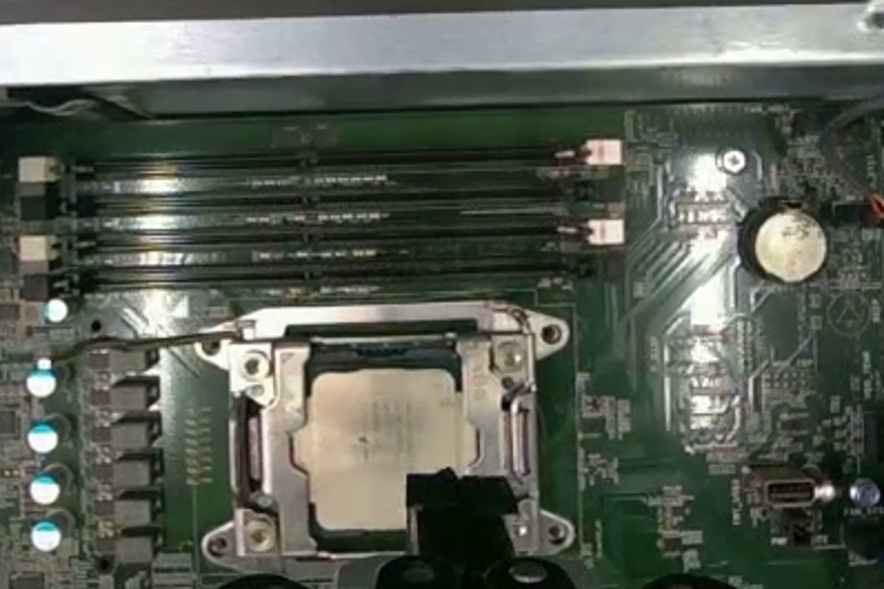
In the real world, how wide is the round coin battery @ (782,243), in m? 0.025m
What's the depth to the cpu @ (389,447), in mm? 240mm
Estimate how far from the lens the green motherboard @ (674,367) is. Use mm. 250mm
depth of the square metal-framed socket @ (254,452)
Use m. 0.242m
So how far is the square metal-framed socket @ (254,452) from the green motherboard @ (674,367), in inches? 4.7in
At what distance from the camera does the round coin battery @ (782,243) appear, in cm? 24.4cm
